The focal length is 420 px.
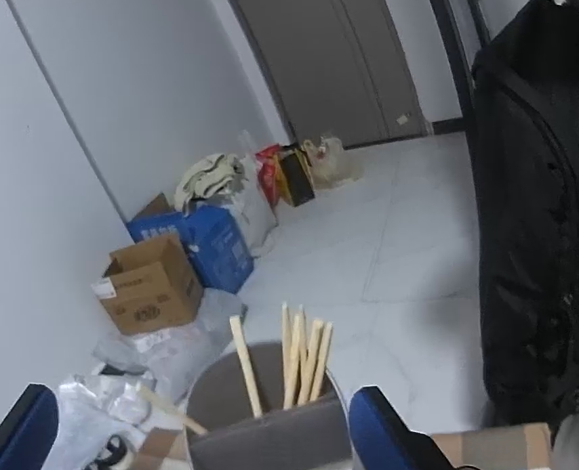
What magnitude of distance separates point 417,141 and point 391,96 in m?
0.296

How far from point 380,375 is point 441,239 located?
0.611 meters

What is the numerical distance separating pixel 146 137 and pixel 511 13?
1.352 meters

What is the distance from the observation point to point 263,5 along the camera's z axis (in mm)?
2195

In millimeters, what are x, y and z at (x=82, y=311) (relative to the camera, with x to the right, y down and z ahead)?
(-636, 234, 1164)

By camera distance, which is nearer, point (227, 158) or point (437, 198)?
point (227, 158)

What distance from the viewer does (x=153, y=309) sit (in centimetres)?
116.6

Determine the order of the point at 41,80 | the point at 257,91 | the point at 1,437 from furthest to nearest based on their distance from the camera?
the point at 257,91, the point at 41,80, the point at 1,437

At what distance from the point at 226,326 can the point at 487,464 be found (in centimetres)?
102.3

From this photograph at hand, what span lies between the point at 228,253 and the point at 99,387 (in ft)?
2.094

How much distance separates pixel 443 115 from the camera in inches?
87.79

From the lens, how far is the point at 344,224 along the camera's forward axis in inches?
66.94

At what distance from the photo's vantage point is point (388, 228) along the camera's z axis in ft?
5.153

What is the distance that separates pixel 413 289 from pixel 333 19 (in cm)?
164.1

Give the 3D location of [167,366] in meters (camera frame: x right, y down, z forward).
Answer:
(-0.326, 0.358, 1.065)

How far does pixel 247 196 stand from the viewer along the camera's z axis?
1.608m

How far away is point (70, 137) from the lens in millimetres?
1210

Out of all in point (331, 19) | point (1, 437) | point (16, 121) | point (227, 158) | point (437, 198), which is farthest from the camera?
point (331, 19)

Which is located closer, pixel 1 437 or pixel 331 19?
pixel 1 437

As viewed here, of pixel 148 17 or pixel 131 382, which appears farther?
pixel 148 17

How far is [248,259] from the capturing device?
1.581 meters

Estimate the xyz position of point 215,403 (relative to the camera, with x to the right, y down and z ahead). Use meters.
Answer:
(-0.049, 0.119, 0.275)

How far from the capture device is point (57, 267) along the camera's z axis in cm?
110.9
